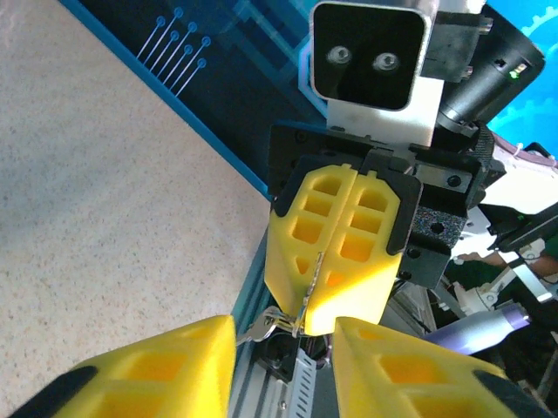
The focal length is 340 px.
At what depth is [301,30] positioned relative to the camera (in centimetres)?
63.3

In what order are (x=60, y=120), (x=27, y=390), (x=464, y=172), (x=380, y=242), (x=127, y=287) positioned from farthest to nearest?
1. (x=60, y=120)
2. (x=127, y=287)
3. (x=27, y=390)
4. (x=464, y=172)
5. (x=380, y=242)

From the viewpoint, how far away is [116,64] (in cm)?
63.9

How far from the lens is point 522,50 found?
178 millimetres

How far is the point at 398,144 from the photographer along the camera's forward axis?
16.7 centimetres

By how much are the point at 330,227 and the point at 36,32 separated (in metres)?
0.641

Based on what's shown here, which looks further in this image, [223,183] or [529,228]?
[223,183]

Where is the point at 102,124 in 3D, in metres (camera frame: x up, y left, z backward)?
(0.128, 0.271, -0.518)

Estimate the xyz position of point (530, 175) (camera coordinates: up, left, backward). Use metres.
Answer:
(0.032, -0.244, -0.326)

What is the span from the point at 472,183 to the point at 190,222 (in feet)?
1.451

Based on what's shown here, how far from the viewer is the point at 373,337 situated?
0.251 ft

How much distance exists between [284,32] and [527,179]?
0.495m

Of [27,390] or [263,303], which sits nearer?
[27,390]

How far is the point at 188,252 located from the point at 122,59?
44.2cm

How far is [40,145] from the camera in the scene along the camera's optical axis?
419 mm

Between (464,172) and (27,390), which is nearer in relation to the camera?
(464,172)

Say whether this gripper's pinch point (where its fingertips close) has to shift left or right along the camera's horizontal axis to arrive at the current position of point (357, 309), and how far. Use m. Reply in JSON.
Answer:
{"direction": "right", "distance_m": 0.026}

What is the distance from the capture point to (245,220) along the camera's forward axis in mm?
638

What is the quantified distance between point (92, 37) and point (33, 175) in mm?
386

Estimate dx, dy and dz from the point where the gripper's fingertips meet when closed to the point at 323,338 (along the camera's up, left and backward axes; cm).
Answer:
(-19.0, -7.6, -49.1)

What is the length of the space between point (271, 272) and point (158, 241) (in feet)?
1.209

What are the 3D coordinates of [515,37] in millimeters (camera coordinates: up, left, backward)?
(89, -124, -176)

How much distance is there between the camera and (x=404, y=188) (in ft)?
0.439

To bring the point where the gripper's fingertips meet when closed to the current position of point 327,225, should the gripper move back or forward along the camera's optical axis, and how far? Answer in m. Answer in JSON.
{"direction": "forward", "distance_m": 0.033}

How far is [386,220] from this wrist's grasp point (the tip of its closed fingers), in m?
0.058

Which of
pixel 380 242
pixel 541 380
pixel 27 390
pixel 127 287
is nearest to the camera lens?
pixel 380 242

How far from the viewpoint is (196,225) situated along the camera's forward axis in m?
0.536
